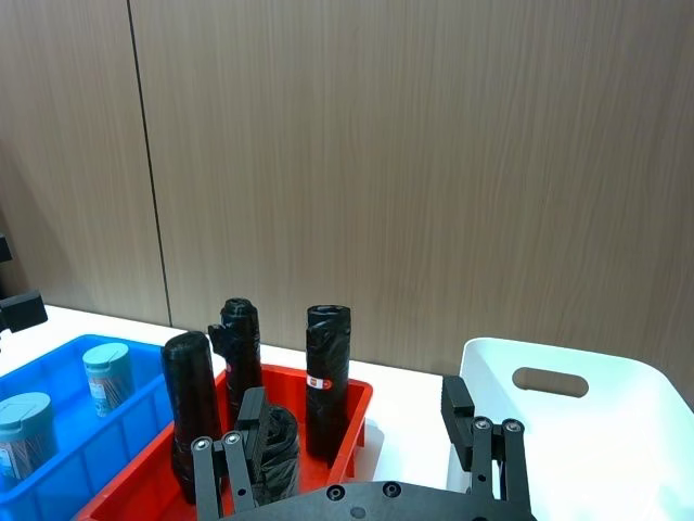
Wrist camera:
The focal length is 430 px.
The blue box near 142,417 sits 46.2cm from the camera.
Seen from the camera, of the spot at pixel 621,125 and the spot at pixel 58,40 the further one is the spot at pixel 58,40.
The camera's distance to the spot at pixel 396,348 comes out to 64.4cm.
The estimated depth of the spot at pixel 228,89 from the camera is 60.2cm.
